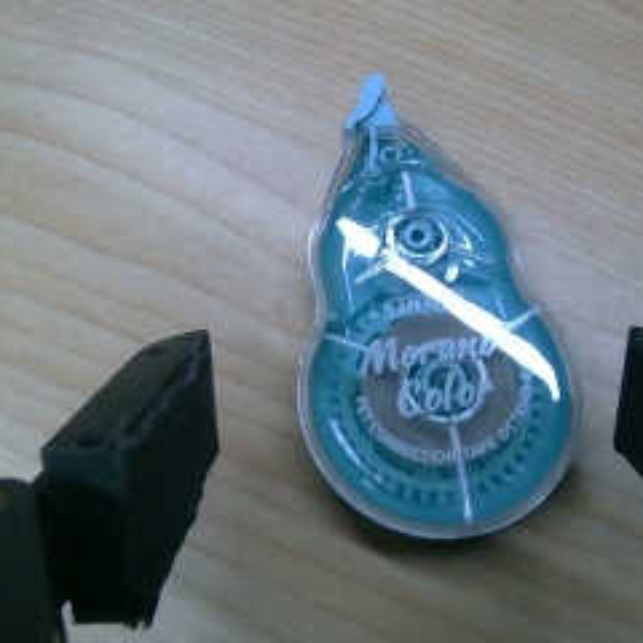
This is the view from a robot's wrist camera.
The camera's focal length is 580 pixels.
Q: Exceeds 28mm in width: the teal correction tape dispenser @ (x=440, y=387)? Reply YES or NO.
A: YES.
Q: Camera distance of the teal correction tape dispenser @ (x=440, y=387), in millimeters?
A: Around 102mm.
